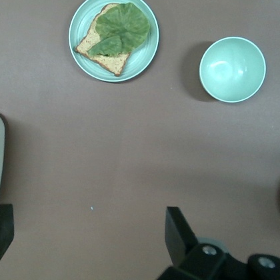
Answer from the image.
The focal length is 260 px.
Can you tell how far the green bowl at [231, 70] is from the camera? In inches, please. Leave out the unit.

22.3

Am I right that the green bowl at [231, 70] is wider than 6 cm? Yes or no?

yes

